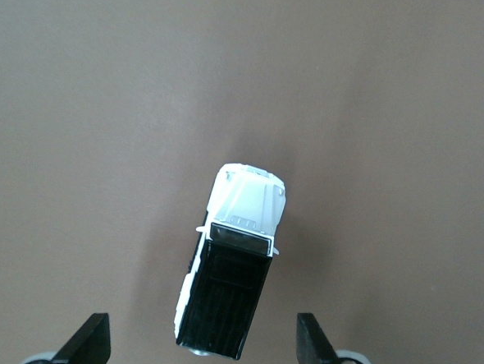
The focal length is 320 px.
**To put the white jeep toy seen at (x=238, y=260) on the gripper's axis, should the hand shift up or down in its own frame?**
up

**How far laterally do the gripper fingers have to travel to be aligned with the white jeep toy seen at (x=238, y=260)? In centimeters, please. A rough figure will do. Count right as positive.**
+2

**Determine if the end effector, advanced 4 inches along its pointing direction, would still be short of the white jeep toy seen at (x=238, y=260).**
no

